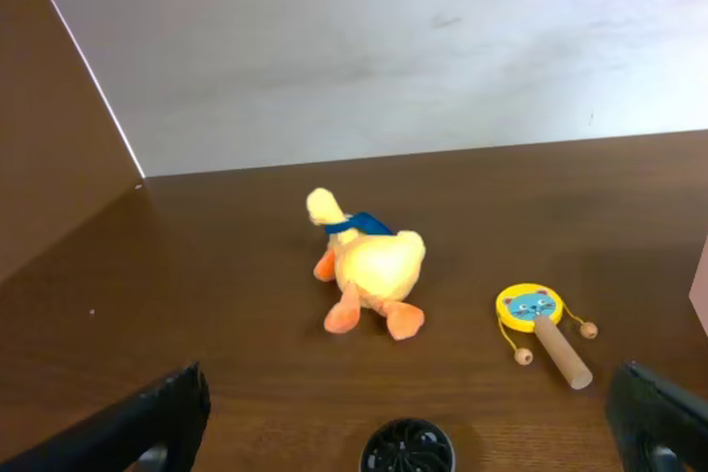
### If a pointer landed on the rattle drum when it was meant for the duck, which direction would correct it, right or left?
Left.

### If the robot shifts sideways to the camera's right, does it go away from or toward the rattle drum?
Toward.

